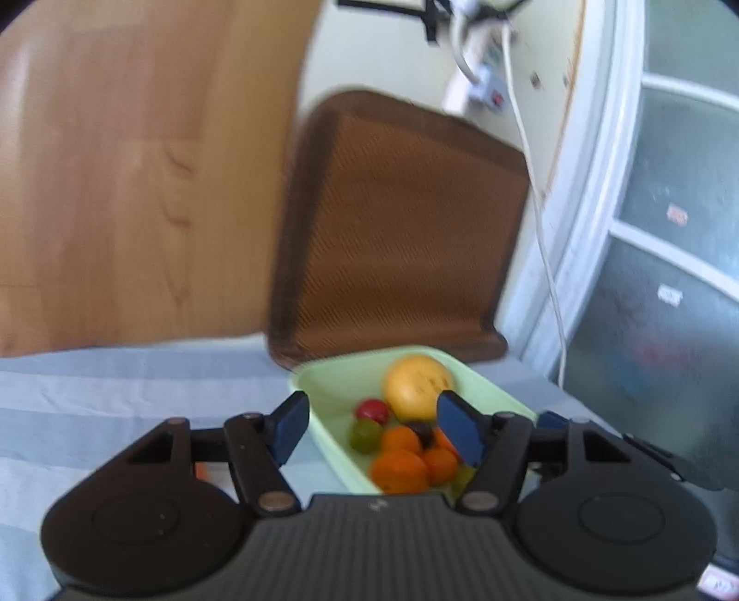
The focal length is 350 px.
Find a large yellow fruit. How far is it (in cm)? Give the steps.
Location: (416, 378)
Opposite edges: (397, 417), (433, 359)
Apparent span = sqrt((433 - 397)**2 + (417 - 359)**2) = 68 px
Real span ~ 5.9 cm
Distance = focal length * real span / apparent span = 350 * 5.9 / 68 = 30.4 cm
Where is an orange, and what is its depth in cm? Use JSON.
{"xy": [396, 439], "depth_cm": 24.1}
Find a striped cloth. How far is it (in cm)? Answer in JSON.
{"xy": [104, 414], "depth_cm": 21.3}
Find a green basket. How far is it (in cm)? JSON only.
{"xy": [337, 383], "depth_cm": 29.0}
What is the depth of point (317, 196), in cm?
33.3
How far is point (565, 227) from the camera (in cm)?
52.5
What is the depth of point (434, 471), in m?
0.225
